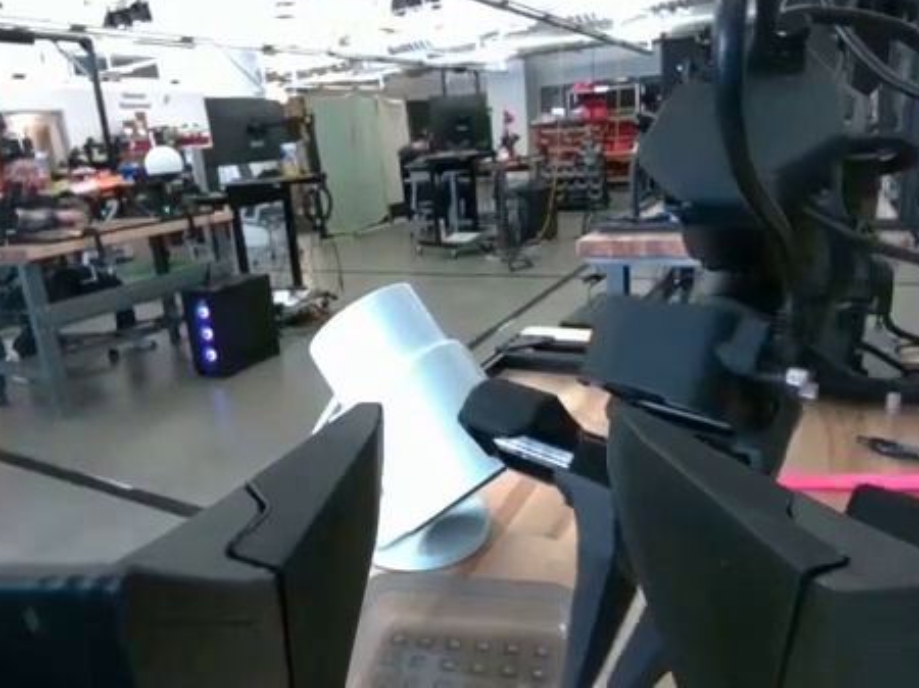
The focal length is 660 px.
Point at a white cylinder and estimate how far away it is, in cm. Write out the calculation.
Position in the image: (368, 341)
Opposite edges: (325, 380), (426, 311)
Span in pixels = √((426 − 325)² + (380 − 311)²) = 122 px
Physical span ≈ 8.6 cm
Distance = focal length × physical span / span in pixels = 660 × 8.6 / 122 = 46.5 cm
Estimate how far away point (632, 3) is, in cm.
584.0
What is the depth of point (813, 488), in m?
0.515
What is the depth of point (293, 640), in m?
0.061
